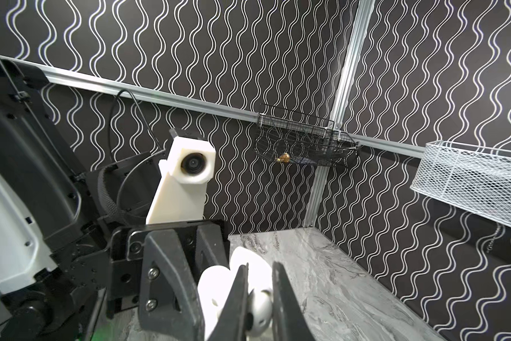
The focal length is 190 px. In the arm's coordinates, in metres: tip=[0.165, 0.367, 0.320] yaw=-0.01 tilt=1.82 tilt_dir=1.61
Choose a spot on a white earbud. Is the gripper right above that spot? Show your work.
White earbud: at (261, 305)
Where the gripper would land: (253, 292)
Error right in the picture ≈ 0.004 m
Error up in the picture ≈ -0.005 m
Picture right, in the arm's axes = (cos(yaw), sin(yaw)) = (cos(-0.01), sin(-0.01)) = (1.000, -0.010)
Picture up, in the arm's axes = (-sin(yaw), cos(yaw)) = (0.010, 1.000)
Move = error right × picture right + error up × picture up = 0.004 × (1.000, -0.010) + (-0.005) × (0.010, 1.000) = (0.004, -0.005) m
New position = tip + move = (0.165, 0.367) + (0.004, -0.005) = (0.169, 0.362) m
Length of the move = √(0.004² + (-0.005)²) = 0.006 m
Lined up (within 0.02 m)? 0.006 < 0.02, so yes
